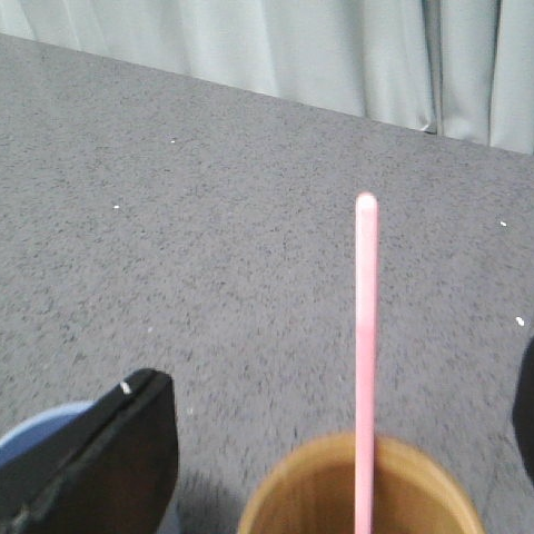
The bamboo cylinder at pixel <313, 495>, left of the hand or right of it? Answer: left
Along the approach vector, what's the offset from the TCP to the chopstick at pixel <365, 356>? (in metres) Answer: 0.072
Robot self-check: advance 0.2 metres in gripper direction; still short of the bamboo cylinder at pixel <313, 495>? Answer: Nope.
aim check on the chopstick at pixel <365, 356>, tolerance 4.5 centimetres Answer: Yep.
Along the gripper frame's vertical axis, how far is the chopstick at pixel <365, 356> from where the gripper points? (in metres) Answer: 0.032 down
